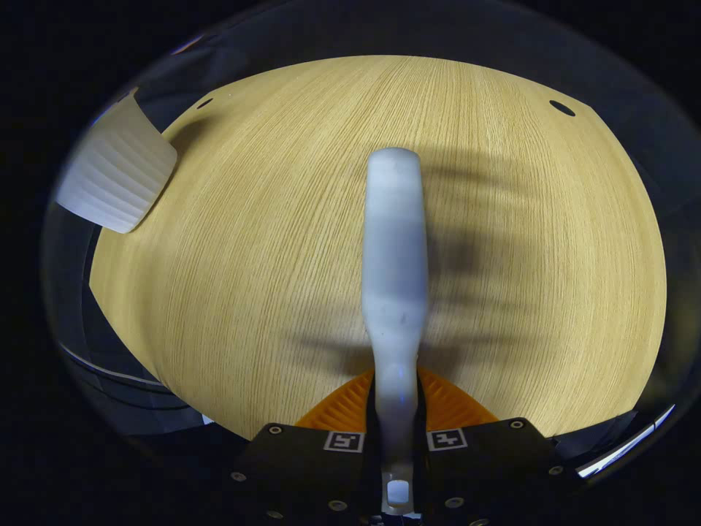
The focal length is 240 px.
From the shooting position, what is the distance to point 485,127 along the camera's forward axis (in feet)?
0.56

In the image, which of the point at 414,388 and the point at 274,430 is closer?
the point at 274,430

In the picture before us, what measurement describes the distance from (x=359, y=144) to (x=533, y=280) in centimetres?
19.9

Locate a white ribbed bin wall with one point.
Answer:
[115,174]

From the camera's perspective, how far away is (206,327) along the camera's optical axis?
0.18 m

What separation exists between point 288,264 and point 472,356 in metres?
0.15

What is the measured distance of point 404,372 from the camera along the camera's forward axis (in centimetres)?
9.5

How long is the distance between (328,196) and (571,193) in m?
0.23

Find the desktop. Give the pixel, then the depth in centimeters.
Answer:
(247, 256), 18.8 centimeters

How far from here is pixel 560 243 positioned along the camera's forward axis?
134mm

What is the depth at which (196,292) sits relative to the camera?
0.19m

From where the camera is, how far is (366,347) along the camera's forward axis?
14.9cm

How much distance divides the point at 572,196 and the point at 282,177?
28.1 cm

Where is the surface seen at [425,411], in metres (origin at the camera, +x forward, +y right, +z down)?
(0.078, 0.029, 0.073)

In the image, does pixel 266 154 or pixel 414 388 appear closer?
pixel 414 388

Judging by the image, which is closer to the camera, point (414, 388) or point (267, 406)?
point (414, 388)

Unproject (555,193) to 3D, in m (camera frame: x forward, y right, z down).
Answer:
(0.143, 0.183, -0.076)

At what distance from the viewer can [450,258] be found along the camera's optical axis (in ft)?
0.50

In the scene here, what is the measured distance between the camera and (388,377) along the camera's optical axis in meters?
0.10
